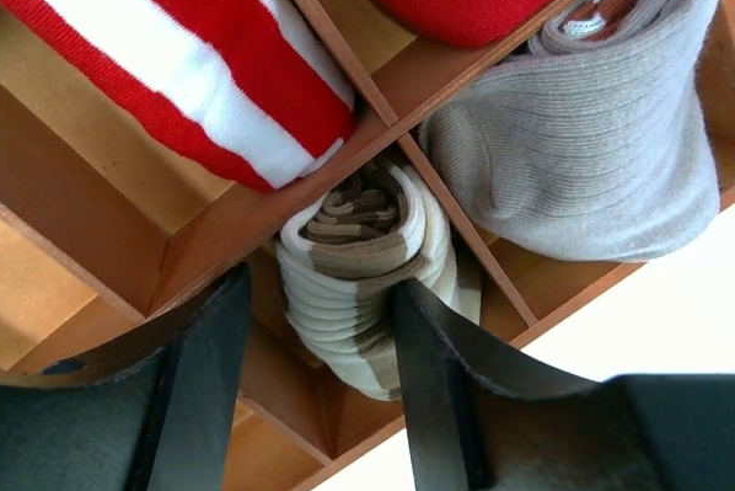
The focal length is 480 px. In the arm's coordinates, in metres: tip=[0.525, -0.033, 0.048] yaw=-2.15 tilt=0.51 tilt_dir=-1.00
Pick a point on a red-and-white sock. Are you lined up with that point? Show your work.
Red-and-white sock: pixel (173, 15)
Going straight down, the gripper lands at: (320, 278)
Offset right in the image ≈ -0.033 m
Offset up in the image ≈ 0.075 m
Image right, in the arm's axes = (cos(yaw), sin(yaw)) = (cos(-2.15), sin(-2.15)) = (-0.547, -0.837)
Image up, in the arm's axes = (-sin(yaw), cos(yaw)) = (0.837, -0.547)
Move = offset right × image right + offset up × image up = -0.033 × (-0.547, -0.837) + 0.075 × (0.837, -0.547) = (0.081, -0.013) m
Goal = tip + move = (0.525, -0.033) + (0.081, -0.013) = (0.606, -0.046) m
Distance to move = √(0.081² + (-0.013)²) = 0.082 m
Lined up (within 0.02 m)? 0.082 ≥ 0.02, so no
